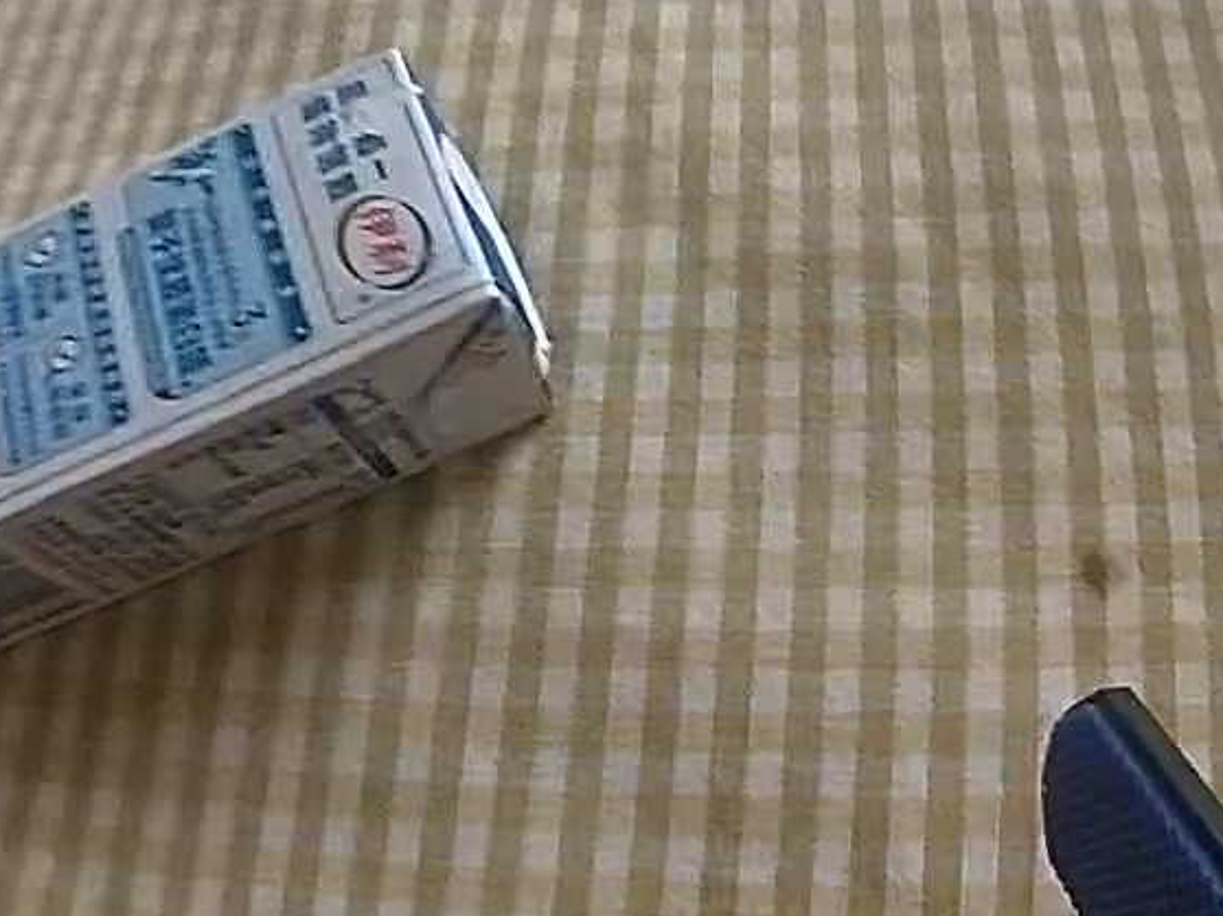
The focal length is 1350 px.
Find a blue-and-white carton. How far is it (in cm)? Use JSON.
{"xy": [283, 312], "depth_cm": 18.7}
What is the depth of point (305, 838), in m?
0.19
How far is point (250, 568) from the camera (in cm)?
21.3
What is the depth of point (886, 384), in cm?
20.0
